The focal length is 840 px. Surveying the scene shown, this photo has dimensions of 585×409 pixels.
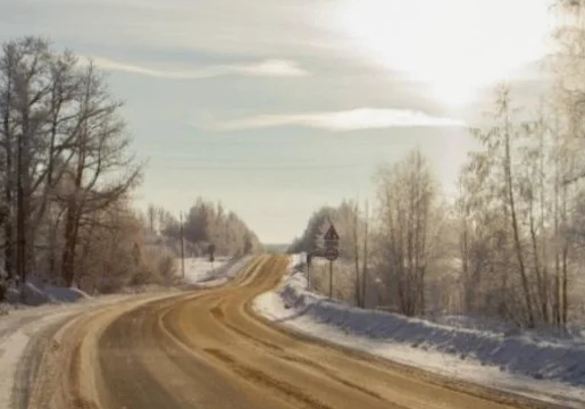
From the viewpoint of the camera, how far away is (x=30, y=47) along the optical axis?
4567cm

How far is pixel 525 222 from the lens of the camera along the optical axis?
3826cm

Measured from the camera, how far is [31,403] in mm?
11150

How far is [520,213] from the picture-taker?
38.4 meters

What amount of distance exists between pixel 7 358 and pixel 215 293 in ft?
111

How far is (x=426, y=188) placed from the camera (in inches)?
2181

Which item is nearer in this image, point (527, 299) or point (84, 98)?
point (527, 299)

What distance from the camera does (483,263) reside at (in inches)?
1623

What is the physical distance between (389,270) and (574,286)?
22605 millimetres

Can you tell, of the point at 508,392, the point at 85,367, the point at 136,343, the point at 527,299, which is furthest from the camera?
the point at 527,299

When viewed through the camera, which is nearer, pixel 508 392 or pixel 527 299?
pixel 508 392

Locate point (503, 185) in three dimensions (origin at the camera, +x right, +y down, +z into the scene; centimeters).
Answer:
(936, -85, 3852)

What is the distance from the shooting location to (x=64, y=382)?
13361 mm

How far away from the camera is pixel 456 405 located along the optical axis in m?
11.2

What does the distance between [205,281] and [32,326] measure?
5121cm

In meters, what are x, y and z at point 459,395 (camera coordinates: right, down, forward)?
(2.29, 2.65, 12.00)

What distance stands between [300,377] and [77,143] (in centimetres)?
3717

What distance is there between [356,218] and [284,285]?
1349 cm

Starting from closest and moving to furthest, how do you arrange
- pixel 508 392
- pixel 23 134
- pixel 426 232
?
pixel 508 392 → pixel 23 134 → pixel 426 232

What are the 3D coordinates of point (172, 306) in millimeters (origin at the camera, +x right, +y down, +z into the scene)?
(-5210, 4382, 36131)

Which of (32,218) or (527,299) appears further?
(32,218)

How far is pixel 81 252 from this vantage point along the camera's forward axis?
176 feet

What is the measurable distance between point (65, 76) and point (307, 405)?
39.4 m
